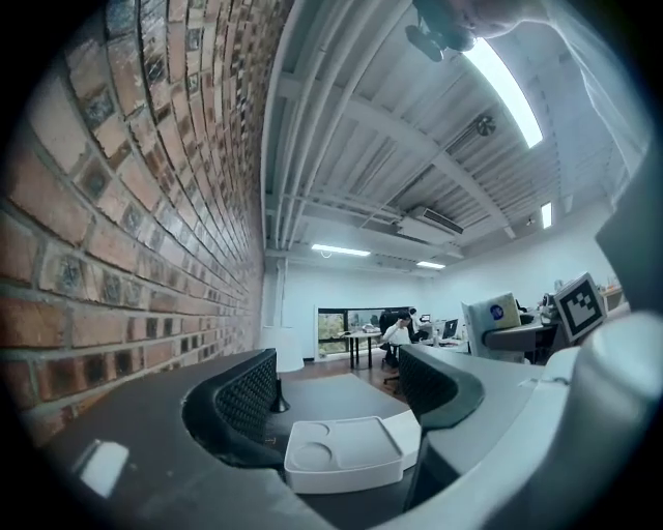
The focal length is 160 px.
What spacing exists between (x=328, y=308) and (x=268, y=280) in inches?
65.40

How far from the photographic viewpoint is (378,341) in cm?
391.7

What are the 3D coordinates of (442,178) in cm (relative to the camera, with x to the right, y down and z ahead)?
(154.1, -126.6, 178.8)

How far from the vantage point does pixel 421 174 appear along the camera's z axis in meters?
1.79

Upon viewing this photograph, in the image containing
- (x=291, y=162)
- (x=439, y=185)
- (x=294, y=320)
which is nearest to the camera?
(x=291, y=162)

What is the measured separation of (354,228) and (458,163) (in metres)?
1.84

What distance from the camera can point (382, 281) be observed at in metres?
4.53

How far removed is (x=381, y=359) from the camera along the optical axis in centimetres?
329.6

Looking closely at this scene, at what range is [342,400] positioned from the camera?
1.986 feet

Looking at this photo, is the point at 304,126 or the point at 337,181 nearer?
the point at 304,126

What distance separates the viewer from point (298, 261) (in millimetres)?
3563

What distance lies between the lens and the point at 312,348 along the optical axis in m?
3.48

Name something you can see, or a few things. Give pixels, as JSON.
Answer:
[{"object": "box", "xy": [342, 455]}]

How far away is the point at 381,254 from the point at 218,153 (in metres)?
3.92

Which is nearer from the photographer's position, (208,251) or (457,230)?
(208,251)

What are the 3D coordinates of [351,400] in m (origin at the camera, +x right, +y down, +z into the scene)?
(0.081, 0.622, 0.600)

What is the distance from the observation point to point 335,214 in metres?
2.47

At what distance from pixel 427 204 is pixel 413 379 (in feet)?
9.76
